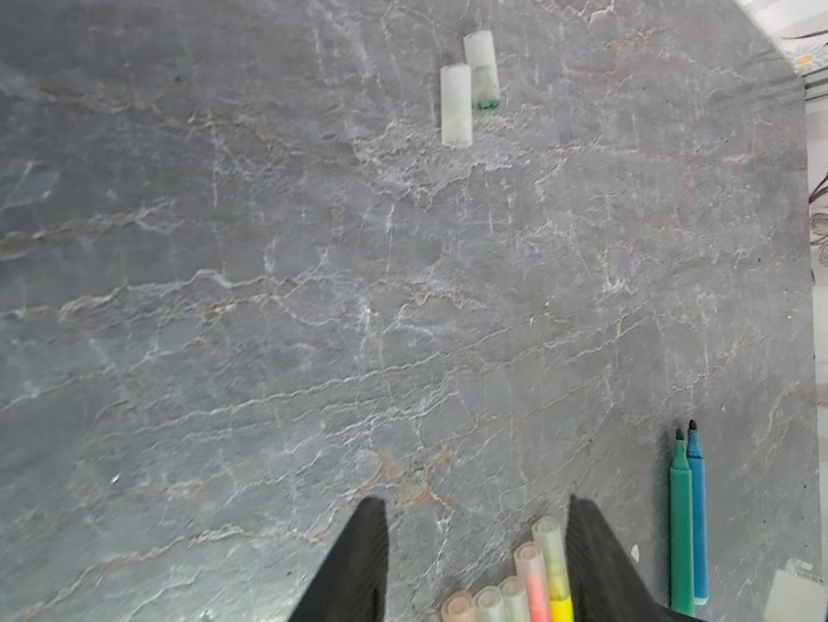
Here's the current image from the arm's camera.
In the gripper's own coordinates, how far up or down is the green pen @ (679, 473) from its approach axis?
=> Down by 21.3 cm
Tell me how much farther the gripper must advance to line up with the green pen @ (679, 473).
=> 18.5 cm
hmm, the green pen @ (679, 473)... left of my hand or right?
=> Right
